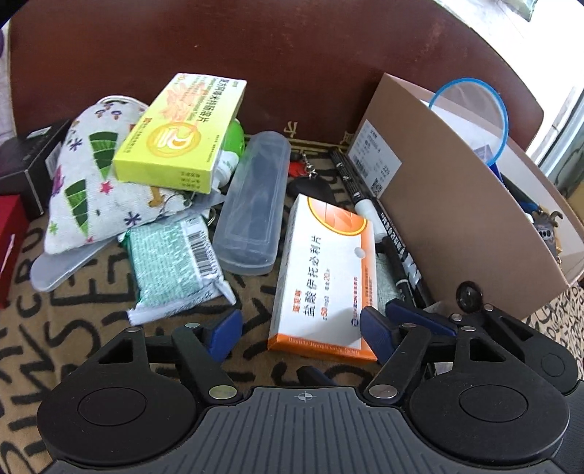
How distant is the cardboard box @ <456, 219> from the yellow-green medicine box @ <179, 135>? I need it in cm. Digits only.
20.9
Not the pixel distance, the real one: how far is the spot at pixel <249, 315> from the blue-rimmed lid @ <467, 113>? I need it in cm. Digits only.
27.6
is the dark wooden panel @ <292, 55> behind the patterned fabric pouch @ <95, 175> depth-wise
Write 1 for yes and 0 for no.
1
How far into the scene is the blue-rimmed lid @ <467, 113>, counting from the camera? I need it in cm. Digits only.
21.8
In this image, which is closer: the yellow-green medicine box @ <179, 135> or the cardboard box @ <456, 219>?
yellow-green medicine box
